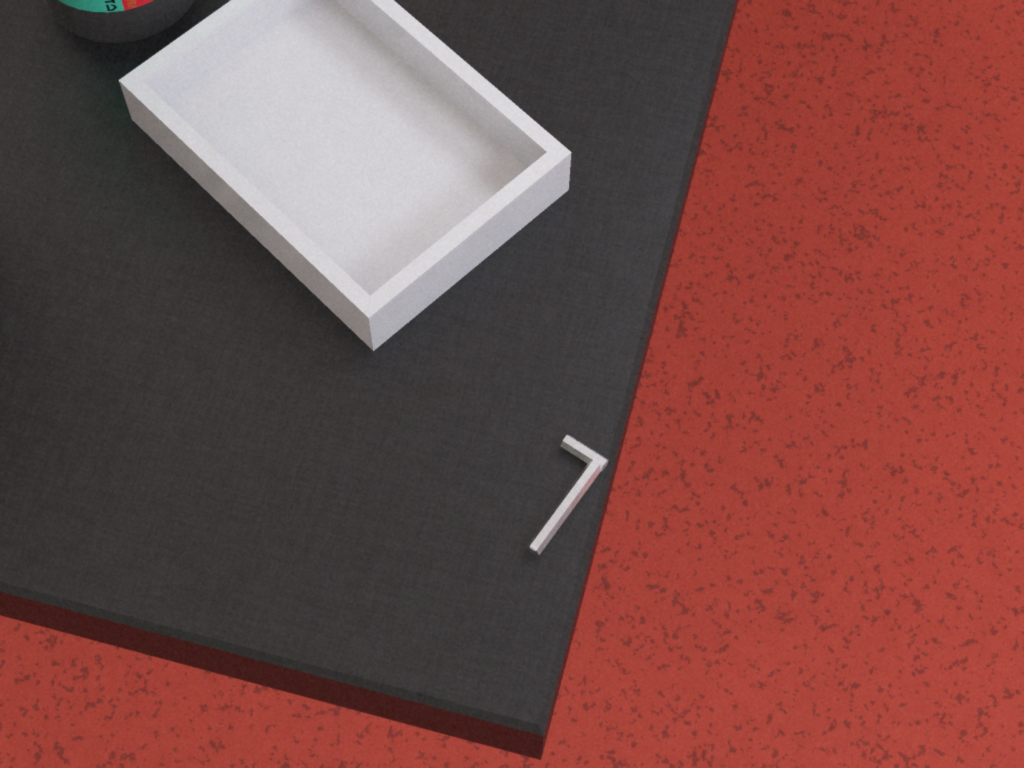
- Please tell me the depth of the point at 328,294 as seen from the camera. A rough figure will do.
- 47 centimeters
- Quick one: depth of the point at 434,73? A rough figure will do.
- 50 centimeters
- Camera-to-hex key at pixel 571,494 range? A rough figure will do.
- 45 centimeters
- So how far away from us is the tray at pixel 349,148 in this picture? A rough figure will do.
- 50 centimeters
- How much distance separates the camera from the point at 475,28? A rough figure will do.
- 52 centimeters
